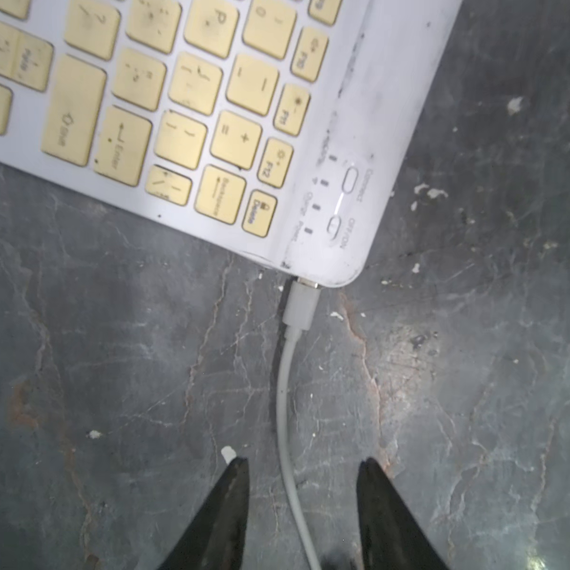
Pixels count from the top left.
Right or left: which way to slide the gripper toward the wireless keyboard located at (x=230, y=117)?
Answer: Left
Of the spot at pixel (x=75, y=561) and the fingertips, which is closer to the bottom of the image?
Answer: The spot at pixel (x=75, y=561)
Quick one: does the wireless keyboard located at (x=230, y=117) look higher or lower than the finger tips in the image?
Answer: Higher
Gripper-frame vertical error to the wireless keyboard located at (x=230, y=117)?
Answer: 8.8 cm up
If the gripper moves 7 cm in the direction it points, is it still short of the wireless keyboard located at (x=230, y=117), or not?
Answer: No
